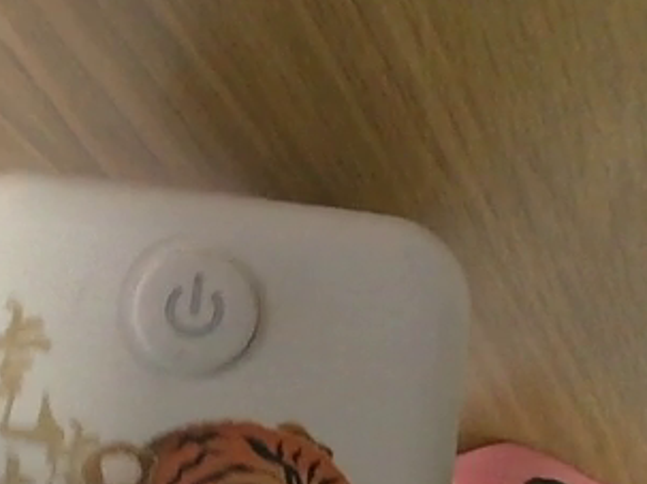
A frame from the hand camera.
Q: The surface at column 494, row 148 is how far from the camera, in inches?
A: Estimated at 4.1 inches.
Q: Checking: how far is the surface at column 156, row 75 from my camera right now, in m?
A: It's 0.118 meters away.
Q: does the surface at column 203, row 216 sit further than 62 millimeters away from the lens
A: Yes.
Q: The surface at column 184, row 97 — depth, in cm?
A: 12.0 centimeters.
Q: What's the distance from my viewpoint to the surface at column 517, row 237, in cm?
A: The depth is 11.8 centimeters.
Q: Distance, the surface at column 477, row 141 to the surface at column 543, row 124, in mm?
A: 9 millimeters or so.
